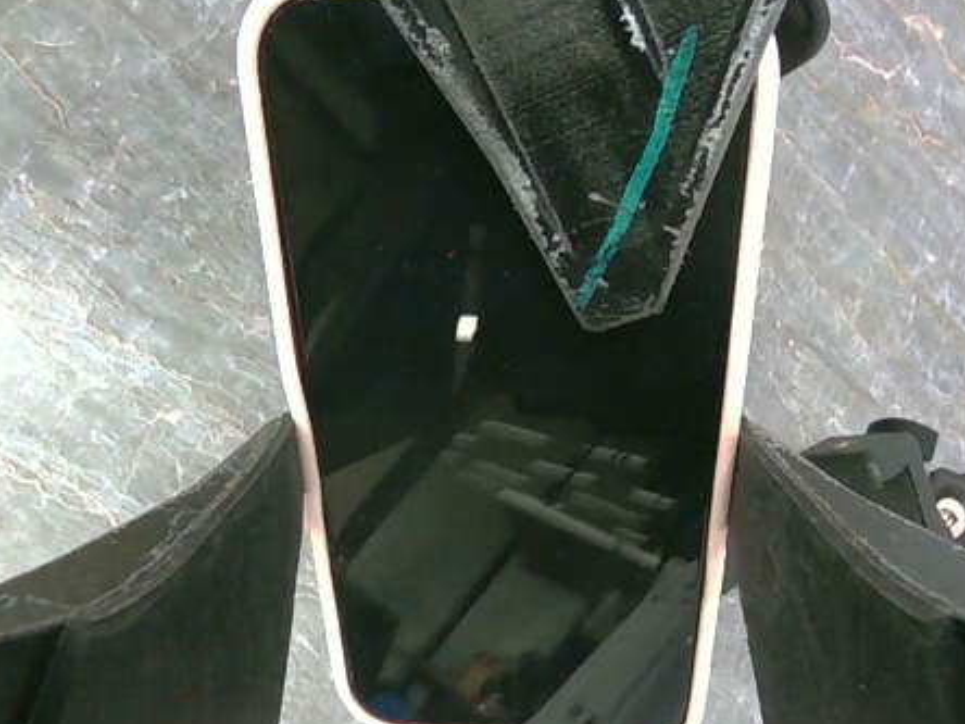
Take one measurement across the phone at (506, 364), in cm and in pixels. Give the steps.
Actual span ≈ 7.5 cm
Opposite edges: (276, 337), (743, 392)
Apparent span = √((743 − 276)² + (392 − 337)²) = 470 px
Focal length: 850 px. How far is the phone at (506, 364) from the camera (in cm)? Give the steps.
Distance = focal length × actual span ÷ apparent span = 850 × 7.5 ÷ 470 = 13.6 cm
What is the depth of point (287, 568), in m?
0.13
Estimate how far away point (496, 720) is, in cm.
16.2
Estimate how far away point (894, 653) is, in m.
0.08
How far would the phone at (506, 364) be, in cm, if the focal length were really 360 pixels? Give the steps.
Distance = focal length × actual span ÷ apparent span = 360 × 7.5 ÷ 470 = 5.7 cm
